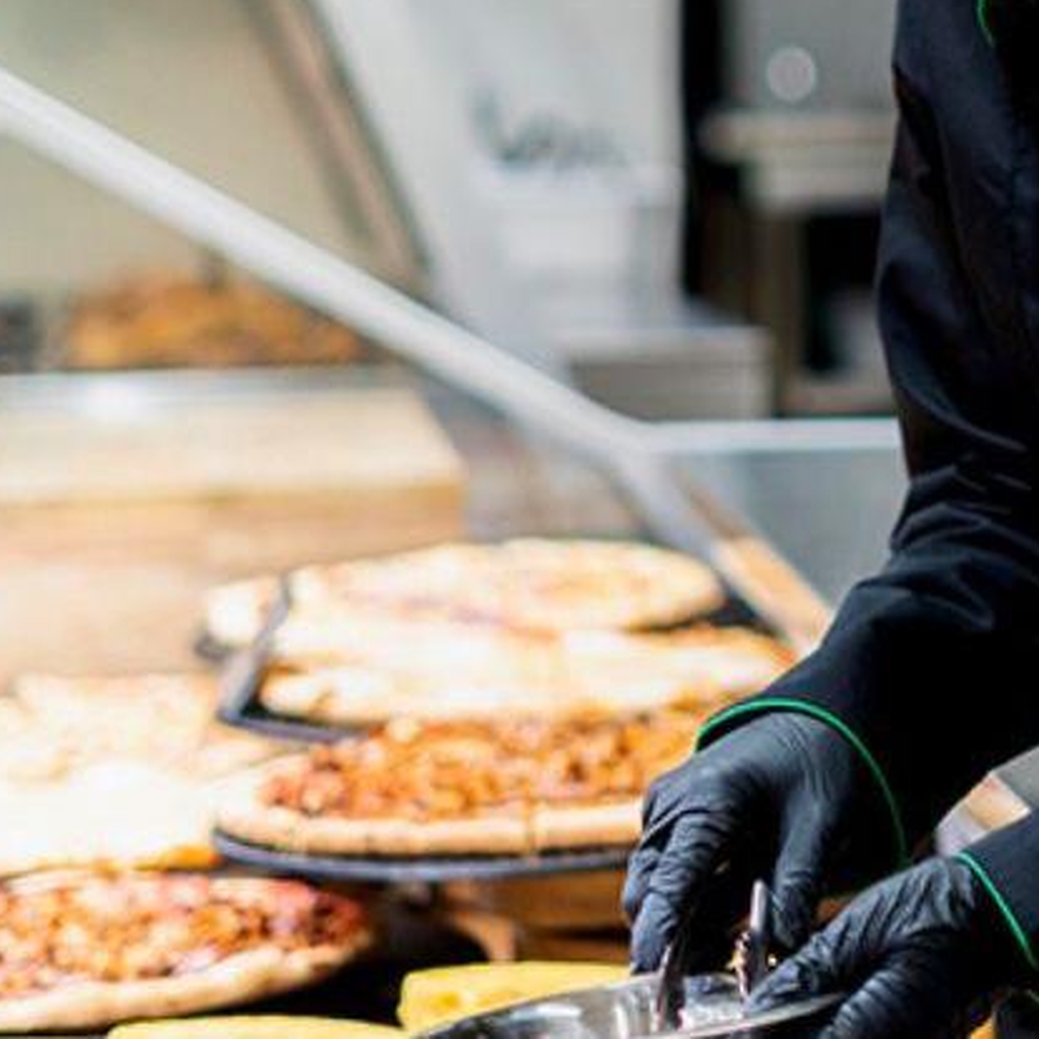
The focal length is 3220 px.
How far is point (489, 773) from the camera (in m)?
2.04
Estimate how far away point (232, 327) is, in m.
3.28
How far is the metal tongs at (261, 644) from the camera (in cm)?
237.9
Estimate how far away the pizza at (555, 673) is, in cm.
234.8
